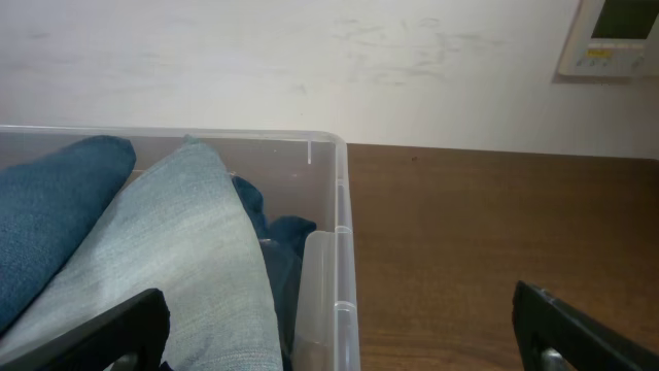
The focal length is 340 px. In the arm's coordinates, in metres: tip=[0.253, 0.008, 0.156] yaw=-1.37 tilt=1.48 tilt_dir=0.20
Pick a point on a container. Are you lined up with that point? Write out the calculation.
Container: pixel (291, 163)
Spot straight below the gripper: below the picture
Error right in the picture ≈ -0.034 m
Error up in the picture ≈ 0.221 m
Picture right, in the arm's axes = (cos(yaw), sin(yaw)) = (cos(-1.37), sin(-1.37)) = (0.199, -0.980)
Picture up, in the arm's axes = (-sin(yaw), cos(yaw)) = (0.980, 0.199)
Move = error right × picture right + error up × picture up = -0.034 × (0.199, -0.980) + 0.221 × (0.980, 0.199) = (0.210, 0.077) m
New position = tip + move = (0.253, 0.008) + (0.210, 0.077) = (0.463, 0.085) m
Distance to move = √(0.210² + 0.077²) = 0.224 m
Lined up (within 0.02 m)? 0.224 ≥ 0.02, so no
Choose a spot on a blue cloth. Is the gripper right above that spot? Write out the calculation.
Blue cloth: pixel (58, 190)
Spot straight below the gripper: below the picture
Error right in the picture ≈ -0.183 m
Error up in the picture ≈ 0.126 m
Picture right, in the arm's axes = (cos(yaw), sin(yaw)) = (cos(-1.37), sin(-1.37)) = (0.199, -0.980)
Picture up, in the arm's axes = (-sin(yaw), cos(yaw)) = (0.980, 0.199)
Move = error right × picture right + error up × picture up = -0.183 × (0.199, -0.980) + 0.126 × (0.980, 0.199) = (0.087, 0.204) m
New position = tip + move = (0.253, 0.008) + (0.087, 0.204) = (0.340, 0.212) m
Distance to move = √(0.087² + 0.204²) = 0.222 m
Lined up (within 0.02 m)? 0.222 ≥ 0.02, so no
